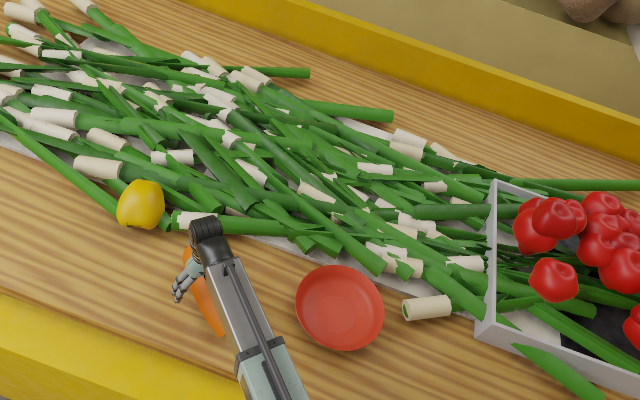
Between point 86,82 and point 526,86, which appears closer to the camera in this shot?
point 86,82

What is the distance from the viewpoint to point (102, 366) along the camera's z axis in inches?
43.83

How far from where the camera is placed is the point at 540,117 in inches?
81.40

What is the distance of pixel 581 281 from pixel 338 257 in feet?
2.68

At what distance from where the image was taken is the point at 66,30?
175.6 cm

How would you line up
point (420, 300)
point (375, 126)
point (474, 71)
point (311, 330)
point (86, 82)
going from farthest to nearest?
point (474, 71)
point (375, 126)
point (86, 82)
point (420, 300)
point (311, 330)

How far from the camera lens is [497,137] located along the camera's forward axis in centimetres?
200.2

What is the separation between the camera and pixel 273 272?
4.327 feet

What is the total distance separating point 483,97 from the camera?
2.08 metres

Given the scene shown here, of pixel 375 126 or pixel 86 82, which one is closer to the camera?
pixel 86 82

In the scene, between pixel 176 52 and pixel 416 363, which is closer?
pixel 416 363

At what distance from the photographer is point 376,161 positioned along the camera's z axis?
162.6 centimetres

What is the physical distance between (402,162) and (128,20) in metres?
1.39

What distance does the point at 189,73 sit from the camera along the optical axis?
169.3 centimetres

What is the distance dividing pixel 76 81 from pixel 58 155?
0.34m

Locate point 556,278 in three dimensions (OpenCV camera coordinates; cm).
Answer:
(64.8, 21.5, 119.3)

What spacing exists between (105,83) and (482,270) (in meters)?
1.45

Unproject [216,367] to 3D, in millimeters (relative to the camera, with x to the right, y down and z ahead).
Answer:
(-265, 429, 1116)

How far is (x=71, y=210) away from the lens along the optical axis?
130.6cm

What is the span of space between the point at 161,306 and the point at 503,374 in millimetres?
993

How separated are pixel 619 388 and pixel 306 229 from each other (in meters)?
1.04

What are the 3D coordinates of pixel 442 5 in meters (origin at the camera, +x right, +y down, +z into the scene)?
(0.822, -1.304, 2.920)

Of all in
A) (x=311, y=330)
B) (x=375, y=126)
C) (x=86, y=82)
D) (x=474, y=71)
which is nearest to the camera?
(x=311, y=330)
